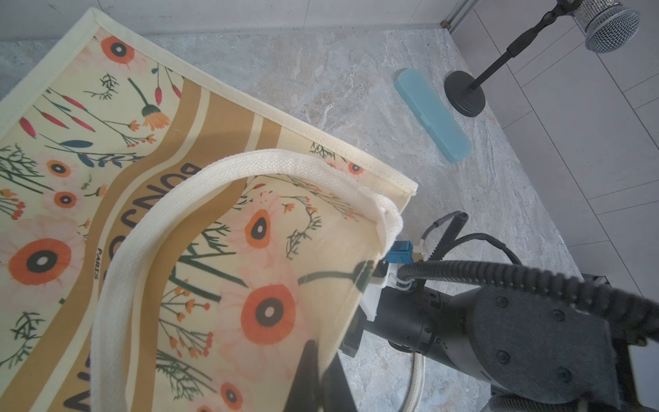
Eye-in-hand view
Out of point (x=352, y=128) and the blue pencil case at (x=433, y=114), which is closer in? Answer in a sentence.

Looking at point (x=352, y=128) and the blue pencil case at (x=433, y=114), what sits nearer the lens is point (x=352, y=128).

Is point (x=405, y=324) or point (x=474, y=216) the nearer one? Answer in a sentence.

Between point (x=405, y=324) and point (x=474, y=216), the one that comes first in depth is point (x=405, y=324).

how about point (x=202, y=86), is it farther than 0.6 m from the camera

no

